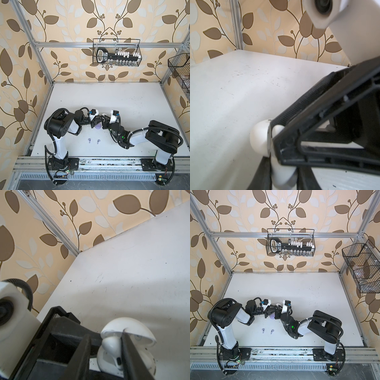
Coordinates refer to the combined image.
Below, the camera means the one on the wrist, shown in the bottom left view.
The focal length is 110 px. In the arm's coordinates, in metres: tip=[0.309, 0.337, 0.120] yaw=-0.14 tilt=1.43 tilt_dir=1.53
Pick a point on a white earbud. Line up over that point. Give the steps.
White earbud: at (111, 350)
Where the gripper would land: (152, 376)
Error right in the picture ≈ 0.005 m (measured parallel to the ground, though from here the point appears left of the landing spot)
Error up in the picture ≈ -0.007 m (measured parallel to the ground, though from here the point appears above the landing spot)
Picture right, in the arm's axes = (cos(yaw), sin(yaw)) = (cos(-0.14), sin(-0.14)) = (0.990, -0.140)
Picture up, in the arm's axes = (-sin(yaw), cos(yaw)) = (0.140, 0.990)
Move = error right * picture right + error up * picture up = 0.005 * (0.990, -0.140) + (-0.007) * (0.140, 0.990) = (0.004, -0.008) m
Goal = tip + move = (0.309, 0.337) + (0.004, -0.008) = (0.313, 0.329) m
Length of the move = sqrt(0.004^2 + (-0.008)^2) = 0.009 m
Lined up before the move (within 0.02 m)? 0.009 < 0.02, so yes
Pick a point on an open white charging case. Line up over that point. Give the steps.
Open white charging case: at (129, 326)
Where the gripper would land: (152, 376)
Error right in the picture ≈ 0.021 m (measured parallel to the ground, though from here the point appears left of the landing spot)
Error up in the picture ≈ 0.008 m
Picture right, in the arm's axes = (cos(yaw), sin(yaw)) = (cos(-0.14), sin(-0.14)) = (0.990, -0.140)
Picture up, in the arm's axes = (-sin(yaw), cos(yaw)) = (0.140, 0.990)
Move = error right * picture right + error up * picture up = 0.021 * (0.990, -0.140) + 0.008 * (0.140, 0.990) = (0.022, 0.005) m
Goal = tip + move = (0.309, 0.337) + (0.022, 0.005) = (0.331, 0.342) m
Length of the move = sqrt(0.022^2 + 0.005^2) = 0.023 m
Lined up before the move (within 0.02 m)? 0.023 >= 0.02, so no
